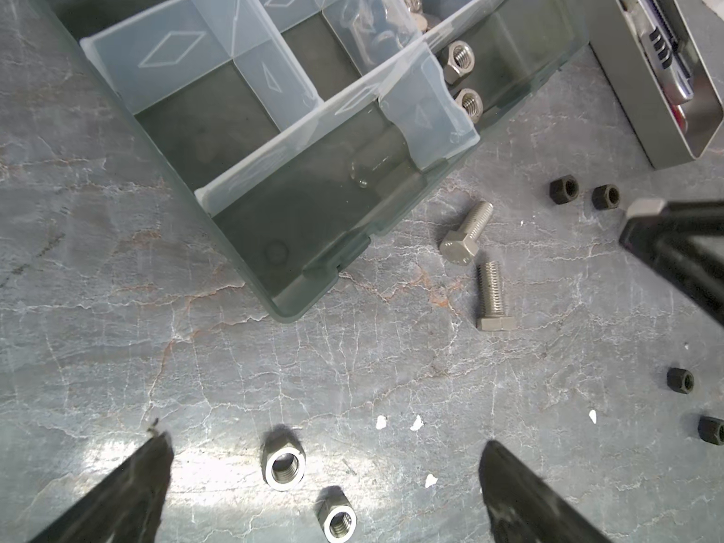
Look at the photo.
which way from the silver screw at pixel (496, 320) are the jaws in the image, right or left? left
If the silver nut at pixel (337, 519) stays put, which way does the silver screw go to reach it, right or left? left
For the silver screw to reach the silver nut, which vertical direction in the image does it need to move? down
